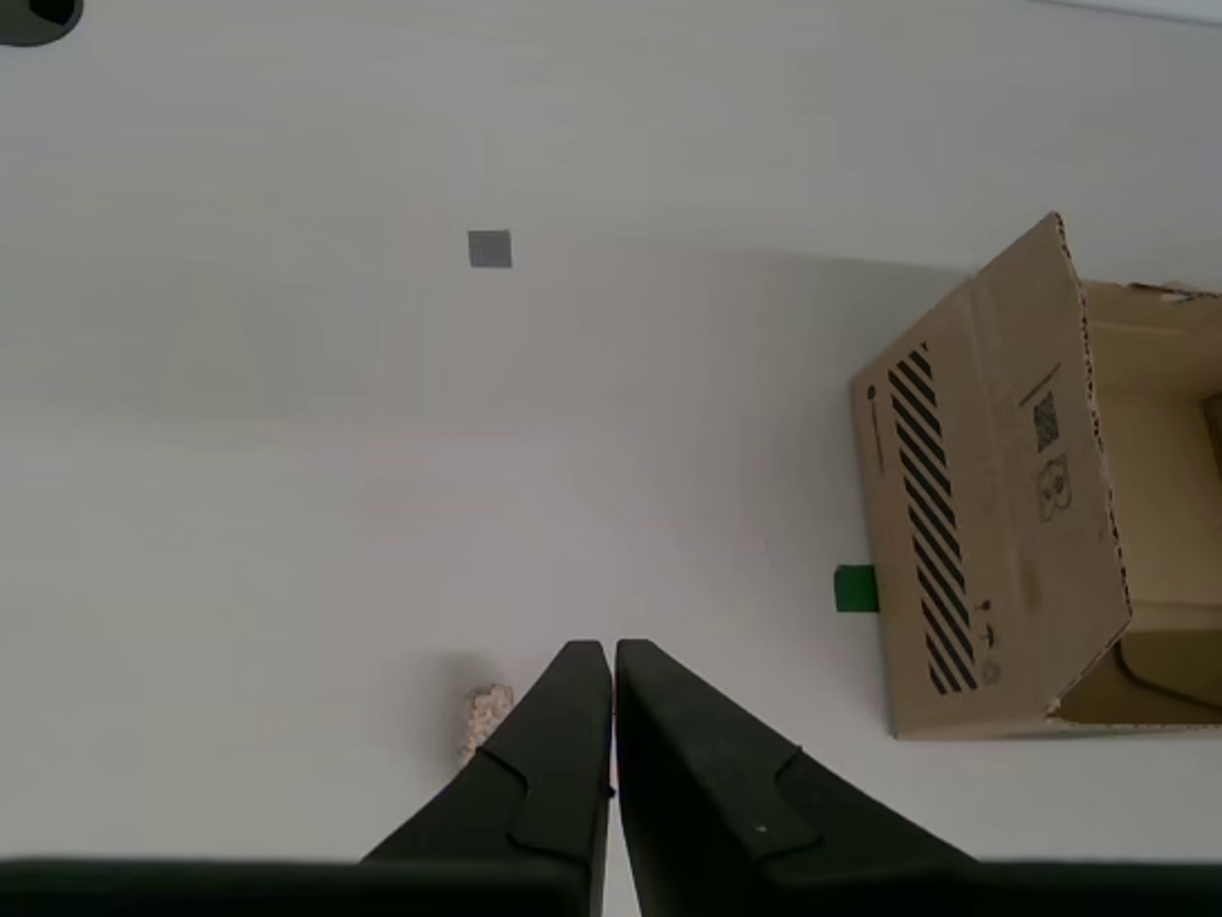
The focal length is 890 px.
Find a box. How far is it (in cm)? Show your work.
Position in the image: (1039, 447)
Endpoints: (1035, 227), (1035, 732)
Size in pixels = 732 - 227 = 505 px
Real size ≈ 20.0 cm
Distance = focal length · real size / size in pixels = 890 · 20.0 / 505 = 35.2 cm
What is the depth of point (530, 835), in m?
0.060
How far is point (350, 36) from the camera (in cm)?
49.3
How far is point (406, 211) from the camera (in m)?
0.469
